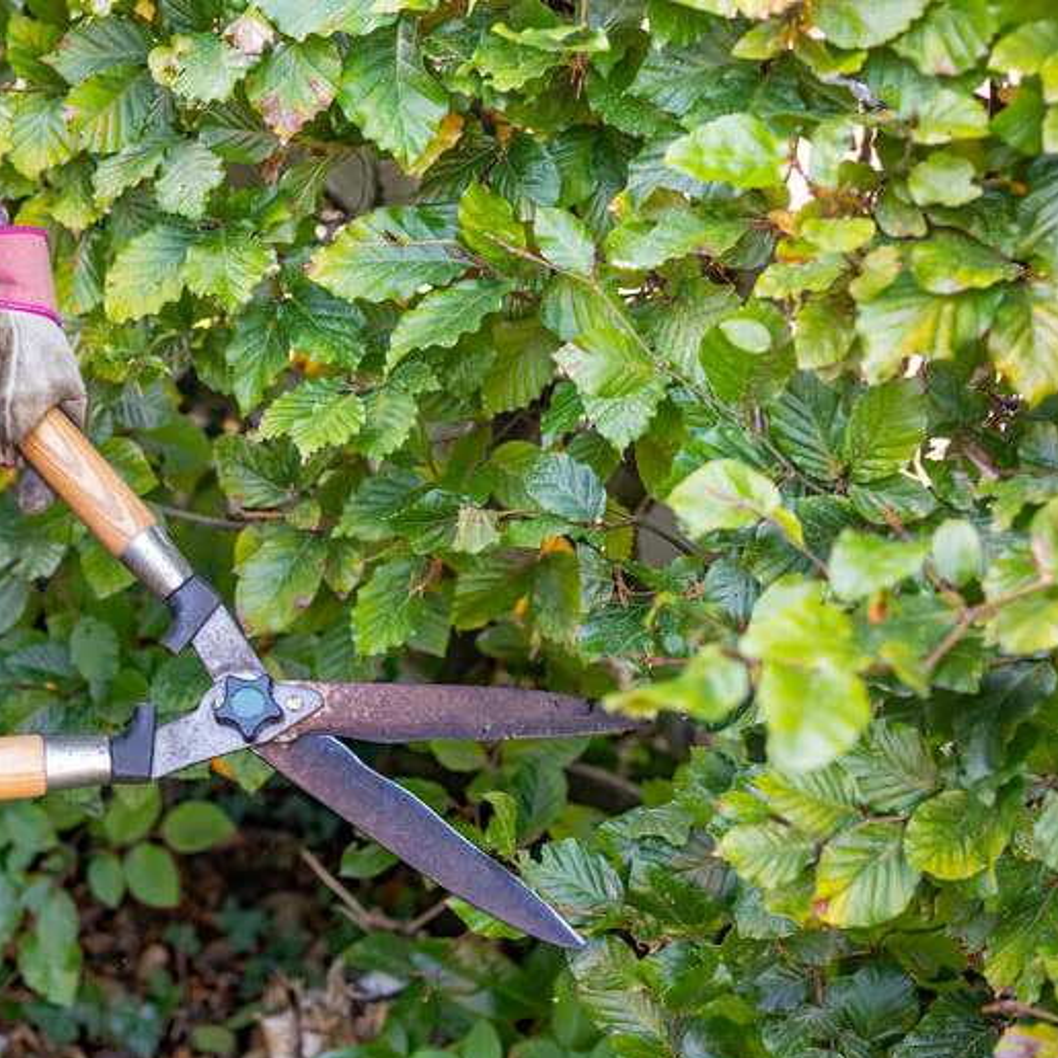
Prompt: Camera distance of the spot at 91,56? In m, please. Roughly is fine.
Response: around 1.31 m

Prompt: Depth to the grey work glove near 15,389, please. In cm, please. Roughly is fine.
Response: around 129 cm

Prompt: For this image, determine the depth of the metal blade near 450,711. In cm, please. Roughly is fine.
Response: around 126 cm

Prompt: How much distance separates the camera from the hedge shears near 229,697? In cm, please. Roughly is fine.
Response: around 126 cm

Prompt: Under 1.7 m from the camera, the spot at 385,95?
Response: yes

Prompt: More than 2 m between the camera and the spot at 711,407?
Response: no

